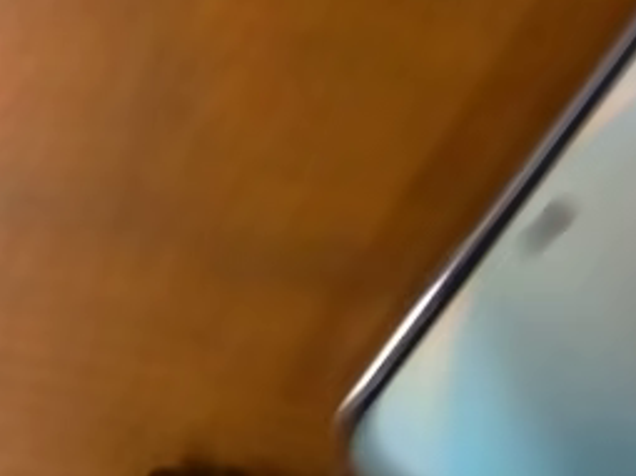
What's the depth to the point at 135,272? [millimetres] about 97mm
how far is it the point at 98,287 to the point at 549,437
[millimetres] about 57mm
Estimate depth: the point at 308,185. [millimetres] about 98mm
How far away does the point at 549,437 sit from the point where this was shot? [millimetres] about 101mm
